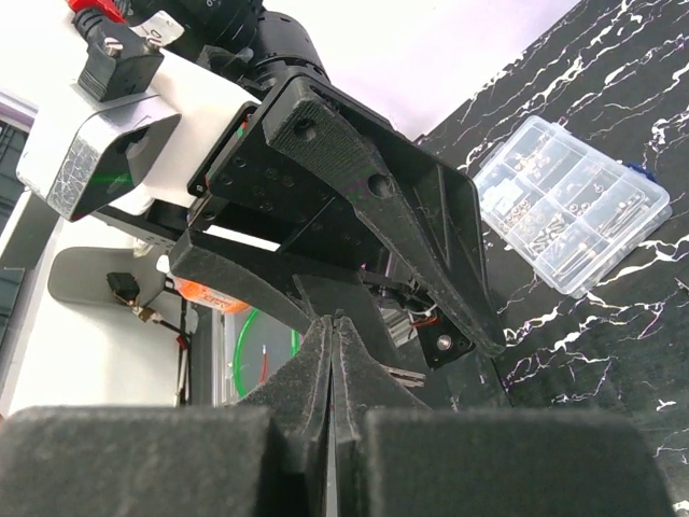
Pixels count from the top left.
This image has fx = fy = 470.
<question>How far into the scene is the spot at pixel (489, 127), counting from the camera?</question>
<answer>26.8 in</answer>
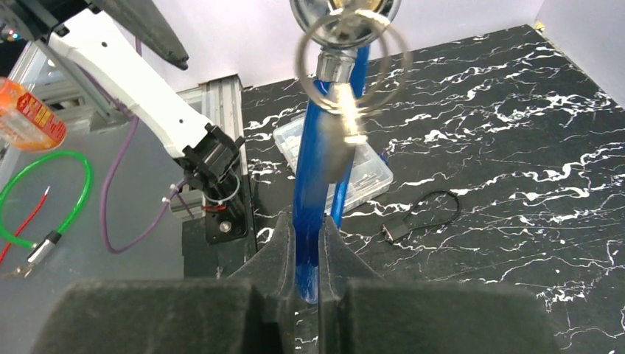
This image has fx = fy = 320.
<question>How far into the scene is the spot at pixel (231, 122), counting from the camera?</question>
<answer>26.8 in</answer>
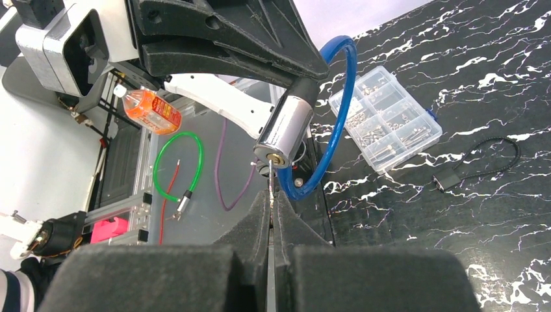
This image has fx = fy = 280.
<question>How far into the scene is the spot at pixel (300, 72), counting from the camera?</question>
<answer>7.3 in</answer>
